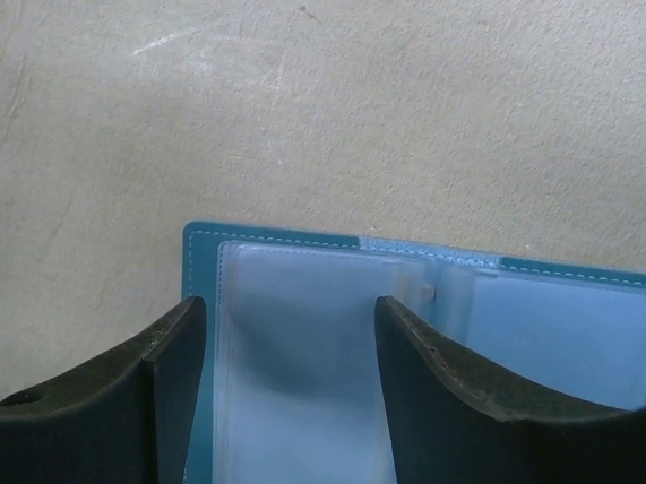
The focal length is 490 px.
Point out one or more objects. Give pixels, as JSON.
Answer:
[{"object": "teal card holder", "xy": [485, 351]}]

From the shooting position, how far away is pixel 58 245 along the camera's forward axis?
173mm

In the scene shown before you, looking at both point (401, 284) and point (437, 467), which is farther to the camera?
point (401, 284)

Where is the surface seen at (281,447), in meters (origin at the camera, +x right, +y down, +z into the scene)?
(-0.015, 0.075, 0.176)

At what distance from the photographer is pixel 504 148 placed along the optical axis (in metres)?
0.15

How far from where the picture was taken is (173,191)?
16.3cm

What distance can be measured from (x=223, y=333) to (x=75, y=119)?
0.291 ft

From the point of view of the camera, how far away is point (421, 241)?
0.16 m

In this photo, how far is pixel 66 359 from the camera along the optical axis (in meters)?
0.18

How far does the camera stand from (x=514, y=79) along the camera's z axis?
14.3cm

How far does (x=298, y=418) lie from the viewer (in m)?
0.17

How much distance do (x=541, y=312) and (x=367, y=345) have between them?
0.06m

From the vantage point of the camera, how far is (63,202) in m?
0.17

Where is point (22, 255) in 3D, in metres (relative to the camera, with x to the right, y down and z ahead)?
(-0.112, 0.005, 0.176)

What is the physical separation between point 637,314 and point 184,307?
13.3 centimetres

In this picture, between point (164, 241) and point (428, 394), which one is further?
point (164, 241)

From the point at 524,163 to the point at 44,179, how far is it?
15.9cm

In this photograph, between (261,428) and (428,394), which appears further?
(261,428)
